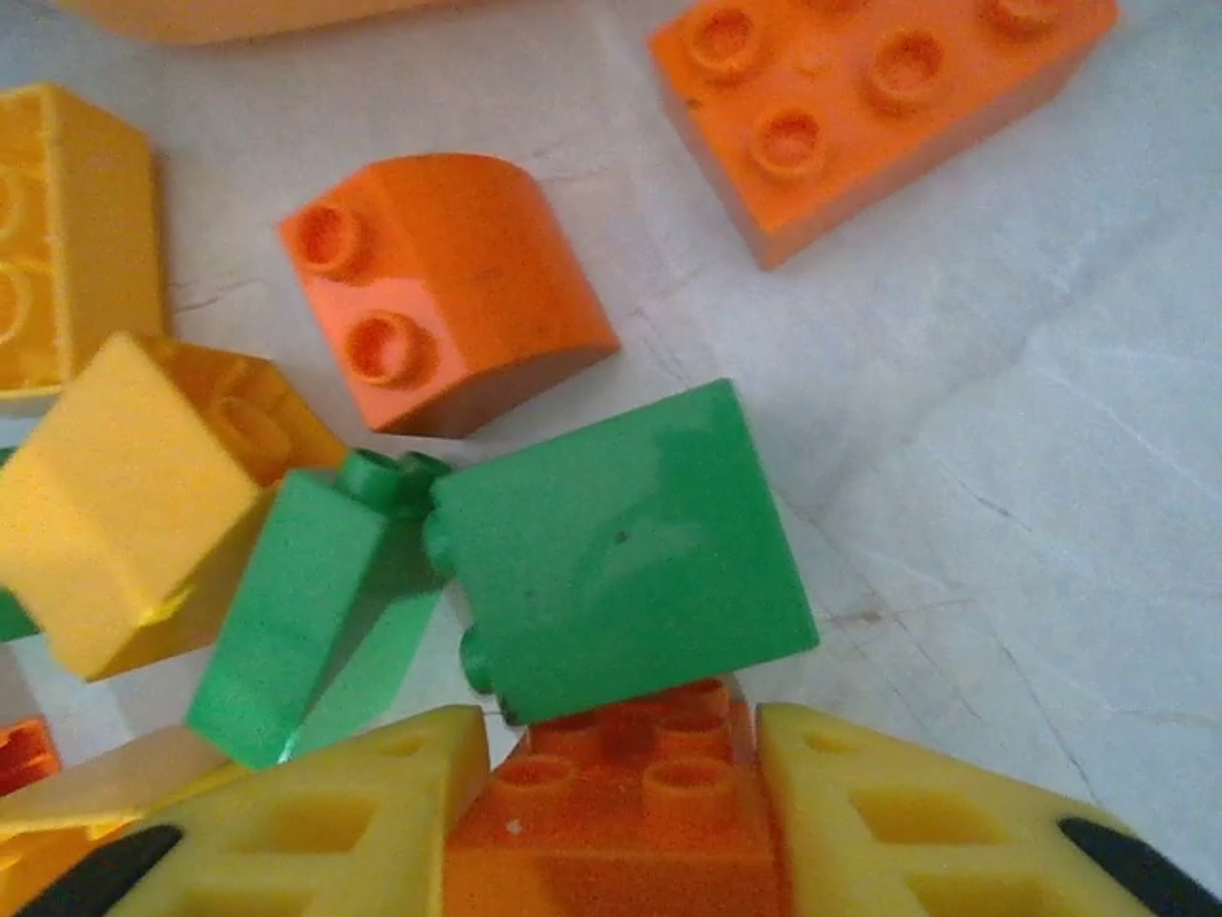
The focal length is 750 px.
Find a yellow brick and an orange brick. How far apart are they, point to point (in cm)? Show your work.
Yellow brick: at (138, 491), depth ≈ 9.9 cm
Orange brick: at (625, 810), depth ≈ 7.1 cm
Offset across the image ≈ 7.0 cm
Depth offset = 9.9 - 7.1 = 2.8 cm
Total distance = √(offset across the image² + depth offset²) = √(7.0² + 2.8²) = 7.5 cm
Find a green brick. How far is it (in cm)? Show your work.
Position in the image: (617, 553)
Opposite edges: (472, 612), (776, 510)
Span in the image = √((776 - 472)² + (612 - 510)²) = 321 px
Physical span ≈ 3.8 cm
Depth = focal length · physical span / span in the image = 750 · 3.8 / 321 = 8.9 cm
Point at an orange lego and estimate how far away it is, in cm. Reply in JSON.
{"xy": [812, 106], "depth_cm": 9.3}
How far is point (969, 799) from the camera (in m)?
0.067
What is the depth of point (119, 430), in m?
0.100
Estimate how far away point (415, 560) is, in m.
0.106
